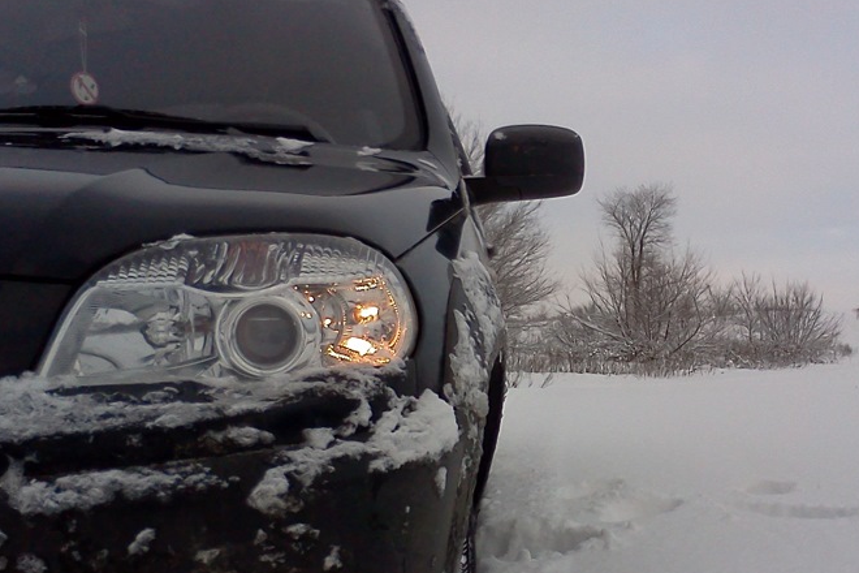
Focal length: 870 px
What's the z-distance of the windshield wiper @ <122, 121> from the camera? Approx. 1.437 m
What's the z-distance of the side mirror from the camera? Approx. 1.773 m
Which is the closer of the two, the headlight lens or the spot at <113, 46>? The headlight lens
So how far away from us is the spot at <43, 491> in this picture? Approx. 0.904 m
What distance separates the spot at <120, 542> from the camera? Approx. 0.914 m
